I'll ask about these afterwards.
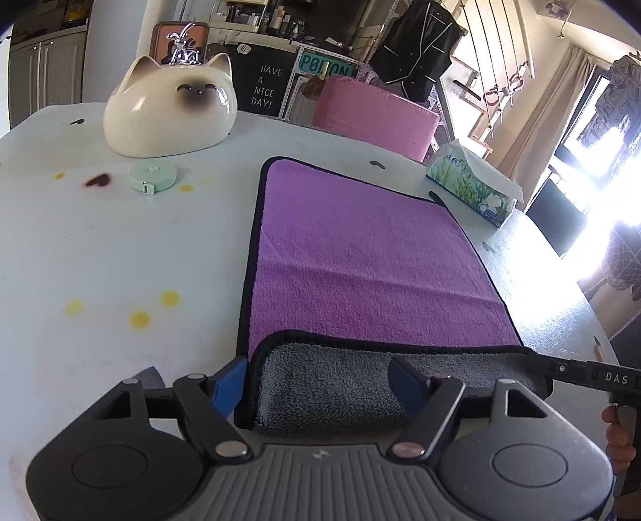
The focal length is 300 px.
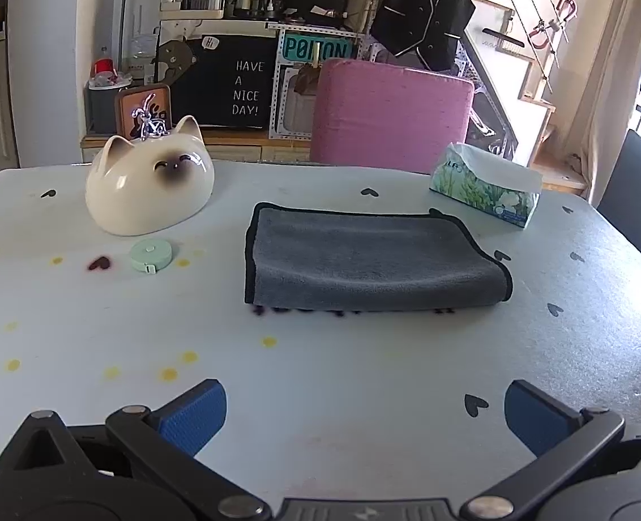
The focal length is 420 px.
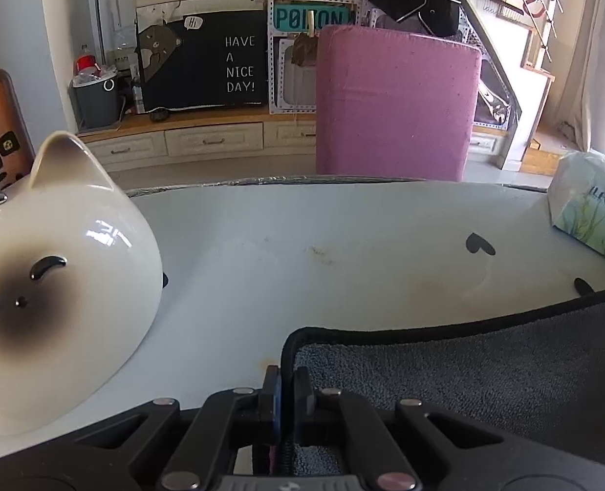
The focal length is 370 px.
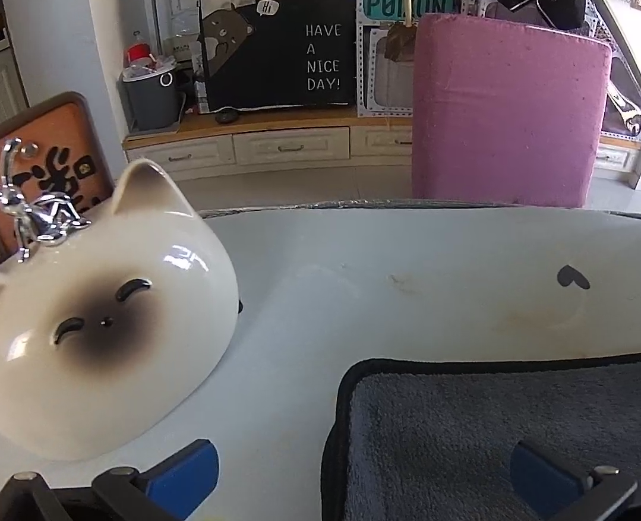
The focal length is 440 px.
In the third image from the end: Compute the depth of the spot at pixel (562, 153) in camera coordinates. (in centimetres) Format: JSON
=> {"result_cm": 272.8}
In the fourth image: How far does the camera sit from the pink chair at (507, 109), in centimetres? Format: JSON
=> {"result_cm": 138.8}
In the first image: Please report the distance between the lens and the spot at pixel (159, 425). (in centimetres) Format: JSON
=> {"result_cm": 12.4}
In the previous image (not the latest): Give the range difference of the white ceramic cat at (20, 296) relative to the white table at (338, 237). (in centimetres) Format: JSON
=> {"result_cm": -15.4}
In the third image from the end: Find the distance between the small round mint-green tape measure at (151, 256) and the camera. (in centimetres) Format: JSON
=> {"result_cm": 43.7}
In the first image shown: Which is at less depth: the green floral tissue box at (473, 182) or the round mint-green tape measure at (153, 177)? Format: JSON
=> {"result": "round mint-green tape measure"}
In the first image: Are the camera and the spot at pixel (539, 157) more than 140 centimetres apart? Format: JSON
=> {"result": true}
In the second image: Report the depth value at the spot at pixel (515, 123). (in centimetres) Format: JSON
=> {"result_cm": 214.7}
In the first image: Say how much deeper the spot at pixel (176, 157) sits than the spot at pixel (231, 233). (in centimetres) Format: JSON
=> {"result_cm": 5.2}
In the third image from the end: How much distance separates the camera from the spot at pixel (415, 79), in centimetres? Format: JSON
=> {"result_cm": 173.8}
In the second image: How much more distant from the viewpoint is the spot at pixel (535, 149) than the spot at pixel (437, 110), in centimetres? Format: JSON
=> {"result_cm": 43.9}
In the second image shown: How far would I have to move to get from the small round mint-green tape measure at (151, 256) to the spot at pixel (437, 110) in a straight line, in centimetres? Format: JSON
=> {"result_cm": 171.9}
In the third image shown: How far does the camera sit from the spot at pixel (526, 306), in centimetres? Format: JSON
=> {"result_cm": 22.6}
